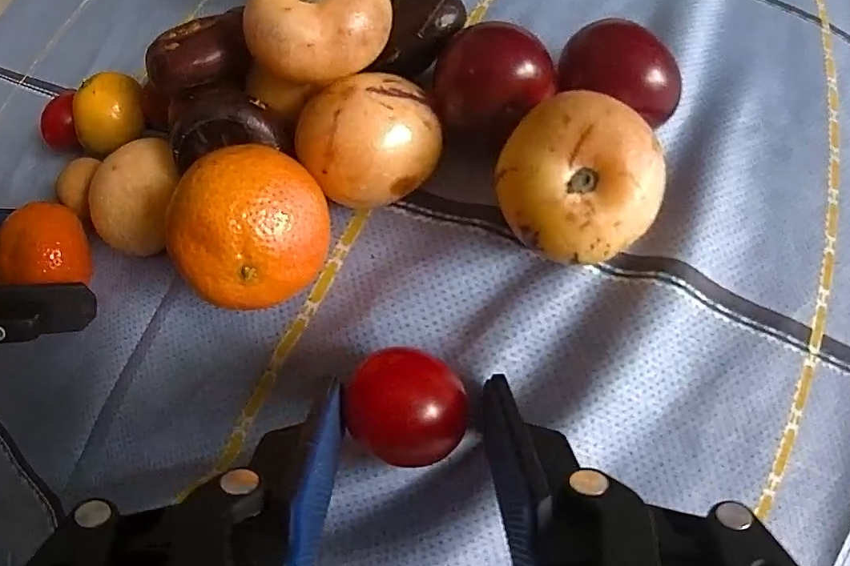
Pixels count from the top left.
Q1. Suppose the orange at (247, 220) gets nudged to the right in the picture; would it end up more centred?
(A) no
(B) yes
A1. B

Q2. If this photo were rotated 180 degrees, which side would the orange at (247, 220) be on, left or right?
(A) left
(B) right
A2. B

